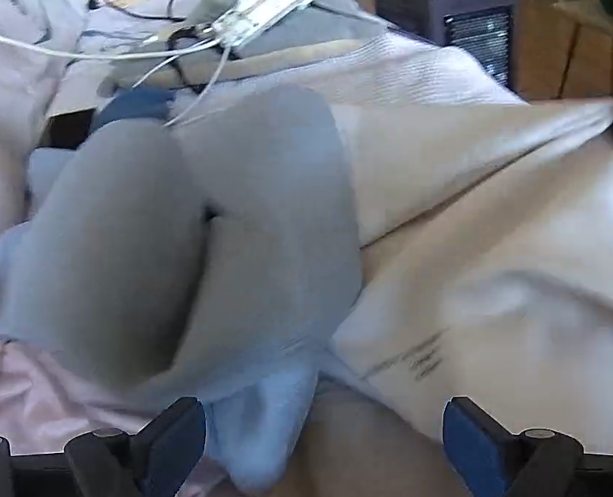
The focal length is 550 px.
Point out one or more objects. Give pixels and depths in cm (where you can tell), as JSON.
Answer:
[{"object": "cream-white garment", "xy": [522, 257]}, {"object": "grey-blue garment", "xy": [206, 242]}, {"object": "dark heater", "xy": [449, 15], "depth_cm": 102.6}]

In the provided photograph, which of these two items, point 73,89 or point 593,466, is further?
point 73,89

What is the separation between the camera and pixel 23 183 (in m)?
0.551

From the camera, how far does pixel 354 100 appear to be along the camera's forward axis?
610mm

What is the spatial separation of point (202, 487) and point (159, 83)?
1.873 ft

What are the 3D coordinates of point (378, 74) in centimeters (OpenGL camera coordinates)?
(8.7, 21.5, -65.4)

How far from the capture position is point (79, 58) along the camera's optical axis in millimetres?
951

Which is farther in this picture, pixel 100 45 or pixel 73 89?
pixel 100 45

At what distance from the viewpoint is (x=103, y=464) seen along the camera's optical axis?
0.085 m

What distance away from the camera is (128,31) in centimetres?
111.7

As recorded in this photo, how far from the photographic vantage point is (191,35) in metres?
0.756

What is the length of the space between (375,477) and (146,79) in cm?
60.2

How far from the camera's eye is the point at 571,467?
8.2cm

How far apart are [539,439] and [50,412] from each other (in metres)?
0.226

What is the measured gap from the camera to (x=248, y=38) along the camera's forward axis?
71.4 cm

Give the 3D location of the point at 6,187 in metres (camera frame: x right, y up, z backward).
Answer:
(-0.300, 0.064, -0.495)

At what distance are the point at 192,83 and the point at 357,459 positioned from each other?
564 millimetres
